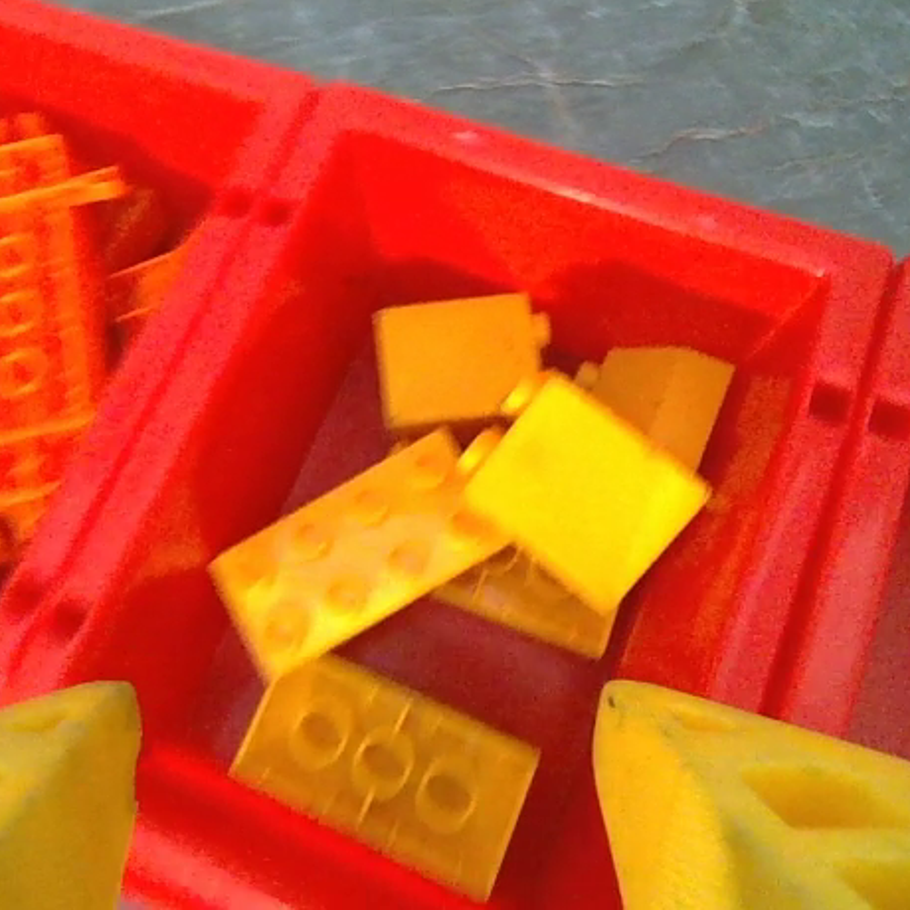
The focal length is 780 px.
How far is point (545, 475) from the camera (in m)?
0.157
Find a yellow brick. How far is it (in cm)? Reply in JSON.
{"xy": [343, 742], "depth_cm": 17.7}
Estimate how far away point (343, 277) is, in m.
0.197
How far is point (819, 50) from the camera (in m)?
0.247
